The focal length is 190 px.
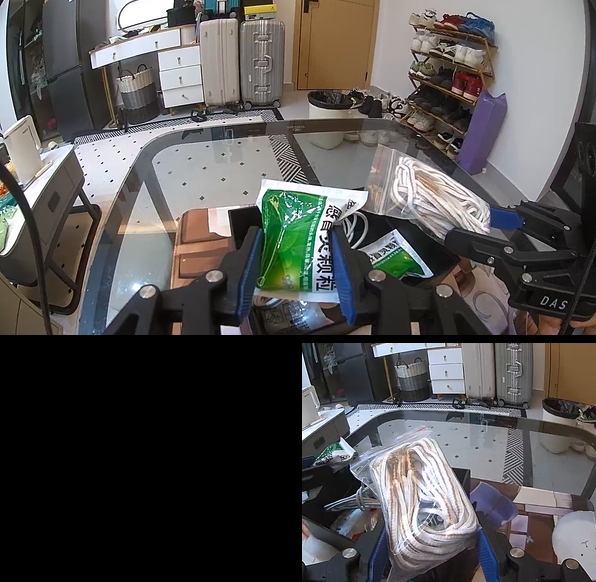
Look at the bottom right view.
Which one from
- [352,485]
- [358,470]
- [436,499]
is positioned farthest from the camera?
[352,485]

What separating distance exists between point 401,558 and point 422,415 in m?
0.524

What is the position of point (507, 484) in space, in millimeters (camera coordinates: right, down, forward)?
(93, 34, 301)

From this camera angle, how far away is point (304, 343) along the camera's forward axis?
1.840m

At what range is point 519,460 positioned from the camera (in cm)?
36.9

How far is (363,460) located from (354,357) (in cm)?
227.3

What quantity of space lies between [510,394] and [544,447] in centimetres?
143.8

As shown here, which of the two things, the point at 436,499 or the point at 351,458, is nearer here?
the point at 436,499

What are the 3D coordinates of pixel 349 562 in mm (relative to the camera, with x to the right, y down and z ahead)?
(-40, 41, 64)

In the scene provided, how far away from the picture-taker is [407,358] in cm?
210.2

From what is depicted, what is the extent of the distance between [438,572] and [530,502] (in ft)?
0.606

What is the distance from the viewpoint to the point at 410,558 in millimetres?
95

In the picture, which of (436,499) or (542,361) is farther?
(542,361)

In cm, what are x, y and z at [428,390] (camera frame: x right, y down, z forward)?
(-21.9, -80.2, 204.4)

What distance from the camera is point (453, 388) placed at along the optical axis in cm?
184.1

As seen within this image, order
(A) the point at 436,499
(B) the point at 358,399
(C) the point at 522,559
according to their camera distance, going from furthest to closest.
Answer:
(B) the point at 358,399 > (A) the point at 436,499 > (C) the point at 522,559

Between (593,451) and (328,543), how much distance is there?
1.781ft

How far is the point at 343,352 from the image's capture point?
1.806m

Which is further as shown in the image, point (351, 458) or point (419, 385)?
point (419, 385)

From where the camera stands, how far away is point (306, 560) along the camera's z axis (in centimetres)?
18.7

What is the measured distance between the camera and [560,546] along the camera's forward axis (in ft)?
0.653

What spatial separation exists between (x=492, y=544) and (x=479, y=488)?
213 mm

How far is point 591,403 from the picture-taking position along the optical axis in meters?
1.828
